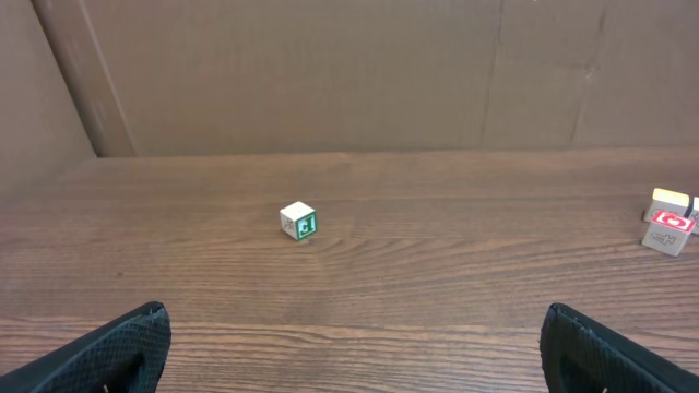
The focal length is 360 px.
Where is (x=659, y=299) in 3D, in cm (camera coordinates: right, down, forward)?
(26.6, 8.9, 30.3)

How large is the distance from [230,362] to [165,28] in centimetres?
54.2

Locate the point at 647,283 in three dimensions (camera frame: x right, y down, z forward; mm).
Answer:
(270, 79, 320)

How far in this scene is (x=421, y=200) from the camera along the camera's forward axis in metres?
0.468

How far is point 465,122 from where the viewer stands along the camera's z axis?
23.28 inches

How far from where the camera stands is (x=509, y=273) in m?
0.341

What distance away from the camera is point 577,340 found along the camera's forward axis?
0.075 meters

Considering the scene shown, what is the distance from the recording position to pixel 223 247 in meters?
0.402

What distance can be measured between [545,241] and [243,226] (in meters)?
0.346

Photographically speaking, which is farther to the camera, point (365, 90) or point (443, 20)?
point (365, 90)

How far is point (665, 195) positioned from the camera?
1.266 ft

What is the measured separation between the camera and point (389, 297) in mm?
322

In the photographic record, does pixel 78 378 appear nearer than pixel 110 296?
Yes

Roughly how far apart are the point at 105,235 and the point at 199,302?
0.202m

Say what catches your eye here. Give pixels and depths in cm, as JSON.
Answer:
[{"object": "cardboard wall", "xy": [350, 75], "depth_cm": 57.5}]

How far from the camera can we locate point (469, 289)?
12.81 inches

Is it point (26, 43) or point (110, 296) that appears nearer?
point (110, 296)

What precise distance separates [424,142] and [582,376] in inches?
22.16
